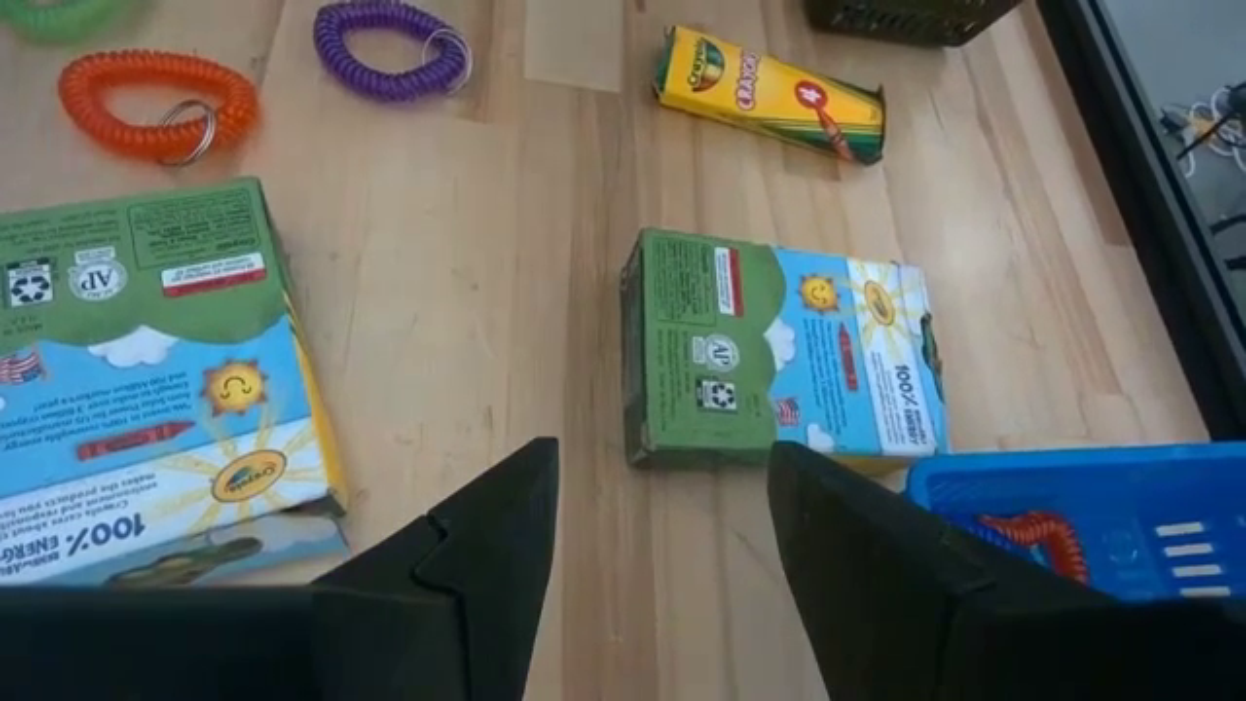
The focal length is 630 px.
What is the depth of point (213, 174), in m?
0.208
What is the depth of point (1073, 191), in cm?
30.6
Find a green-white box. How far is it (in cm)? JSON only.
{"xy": [779, 351], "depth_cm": 19.9}
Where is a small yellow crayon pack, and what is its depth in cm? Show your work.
Pixel: (769, 94)
Edge pixels: (660, 62), (884, 128)
Apparent span = sqrt((884 - 660)^2 + (128 - 62)^2) = 234 px
True span ≈ 10.0 cm
Distance from the camera = focal length * true span / apparent span = 630 * 10.0 / 234 = 26.9 cm
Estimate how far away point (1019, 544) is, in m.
0.206
